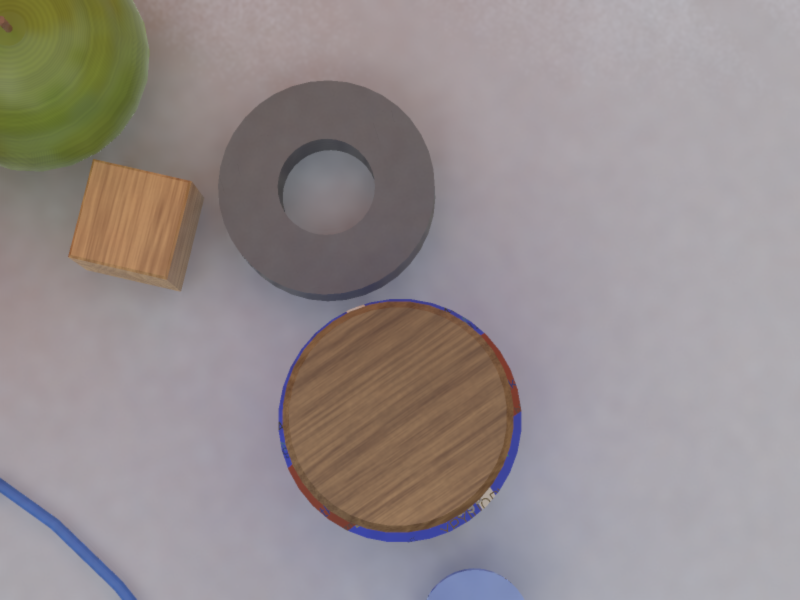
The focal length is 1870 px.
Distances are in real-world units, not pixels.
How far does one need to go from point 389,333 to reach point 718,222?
156 millimetres

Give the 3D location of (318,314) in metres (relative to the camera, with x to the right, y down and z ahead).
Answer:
(-0.027, 0.005, 0.627)

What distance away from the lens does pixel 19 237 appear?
63.3cm

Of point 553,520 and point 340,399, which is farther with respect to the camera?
point 553,520

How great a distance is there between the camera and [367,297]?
0.63m

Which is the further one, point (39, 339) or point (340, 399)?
point (39, 339)

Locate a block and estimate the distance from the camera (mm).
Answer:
(136, 225), 599 mm

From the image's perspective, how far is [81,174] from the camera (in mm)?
635

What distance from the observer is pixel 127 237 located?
59.9 centimetres

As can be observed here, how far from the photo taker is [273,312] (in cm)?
62.8

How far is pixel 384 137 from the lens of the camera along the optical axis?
61.5 cm

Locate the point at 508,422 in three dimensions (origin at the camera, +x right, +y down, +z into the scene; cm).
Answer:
(3.0, 3.4, 52.0)

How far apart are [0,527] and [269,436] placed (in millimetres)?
94

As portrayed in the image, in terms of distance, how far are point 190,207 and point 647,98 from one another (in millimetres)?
159

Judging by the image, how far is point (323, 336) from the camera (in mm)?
524

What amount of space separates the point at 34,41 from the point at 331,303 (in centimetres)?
13.2

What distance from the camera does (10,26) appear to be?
569mm
